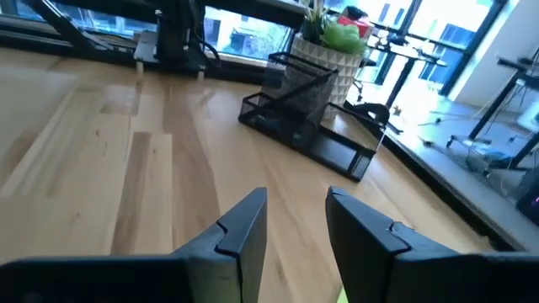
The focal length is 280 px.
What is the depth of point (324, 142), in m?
0.436
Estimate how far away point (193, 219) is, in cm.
24.8
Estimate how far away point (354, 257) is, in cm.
7.9
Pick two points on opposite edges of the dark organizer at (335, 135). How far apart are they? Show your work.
Physical span ≈ 23.2 cm
Edge pixels: (264, 83), (379, 144)
Span in pixels = √((379 - 264)² + (144 - 83)²) = 130 px
